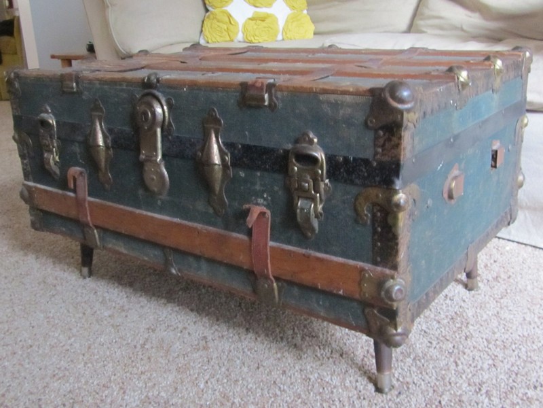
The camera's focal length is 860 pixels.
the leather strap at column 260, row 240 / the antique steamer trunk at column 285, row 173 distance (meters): 0.116
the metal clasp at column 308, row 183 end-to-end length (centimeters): 14.9
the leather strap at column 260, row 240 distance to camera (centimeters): 129.0
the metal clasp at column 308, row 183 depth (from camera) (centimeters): 121.6
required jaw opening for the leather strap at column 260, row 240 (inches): 1.1
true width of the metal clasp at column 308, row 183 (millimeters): 60
